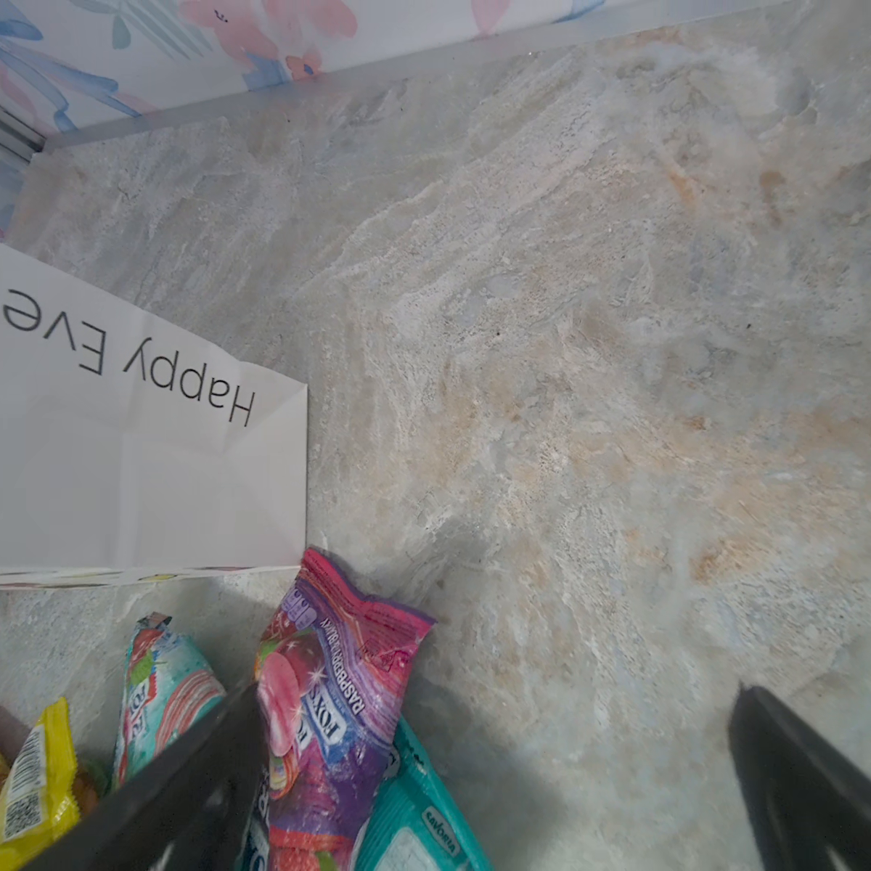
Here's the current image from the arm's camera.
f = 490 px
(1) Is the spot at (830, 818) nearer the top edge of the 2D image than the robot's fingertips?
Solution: No.
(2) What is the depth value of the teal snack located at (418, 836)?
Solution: Roughly 21.3 cm.
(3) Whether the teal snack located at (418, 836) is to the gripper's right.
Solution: No.
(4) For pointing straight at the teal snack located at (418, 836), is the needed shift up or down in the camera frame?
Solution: Down.
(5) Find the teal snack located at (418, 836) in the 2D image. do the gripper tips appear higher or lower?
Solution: Higher.
